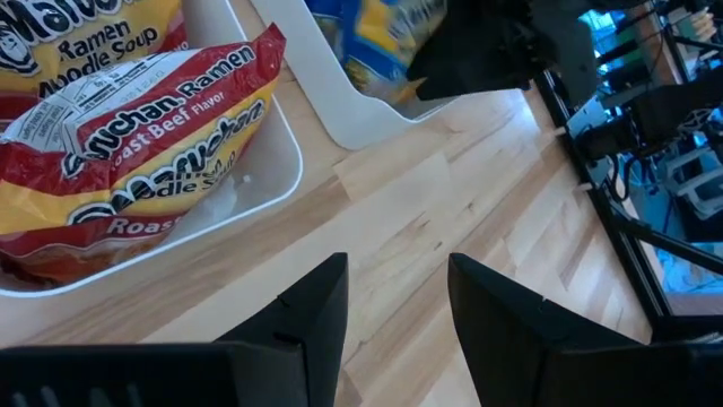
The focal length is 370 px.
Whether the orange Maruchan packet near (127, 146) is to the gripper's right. no
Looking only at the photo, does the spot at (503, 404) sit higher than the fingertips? No.
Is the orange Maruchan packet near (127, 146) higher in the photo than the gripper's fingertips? Yes.
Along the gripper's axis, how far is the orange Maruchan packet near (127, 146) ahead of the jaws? 3.7 centimeters along the approach axis.
